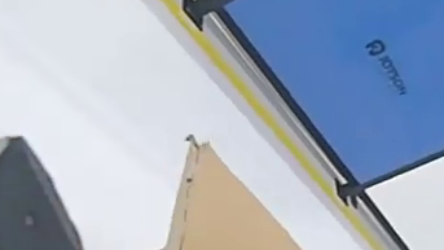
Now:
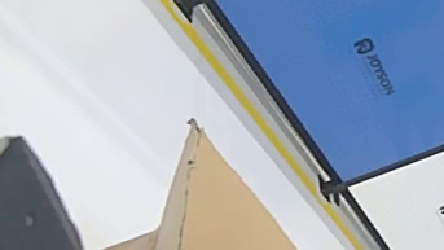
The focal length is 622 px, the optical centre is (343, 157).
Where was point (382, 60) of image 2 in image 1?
[394, 60]
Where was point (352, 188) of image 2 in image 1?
[369, 190]
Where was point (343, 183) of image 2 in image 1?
[360, 185]
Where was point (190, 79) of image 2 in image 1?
[203, 88]
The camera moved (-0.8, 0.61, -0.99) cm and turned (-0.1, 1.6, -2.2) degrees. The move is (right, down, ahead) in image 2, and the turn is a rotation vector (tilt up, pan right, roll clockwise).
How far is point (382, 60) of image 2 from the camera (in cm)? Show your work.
Same point in image 1: (394, 60)
Lens distortion: small
Corrected for the turn = (394, 60) rotated by (0.1, -1.6, 2.2) degrees = (380, 61)
Parallax in x = 380 - 382 = -2 px, too small to triangulate
Depth by eye: about 304.5 cm
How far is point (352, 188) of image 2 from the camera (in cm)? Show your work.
Same point in image 1: (369, 190)
Lens distortion: small
Corrected for the turn = (369, 190) rotated by (0.1, -1.6, 2.2) degrees = (350, 190)
Parallax in x = 350 - 352 = -2 px, too small to triangulate
Depth by eye: about 371.9 cm
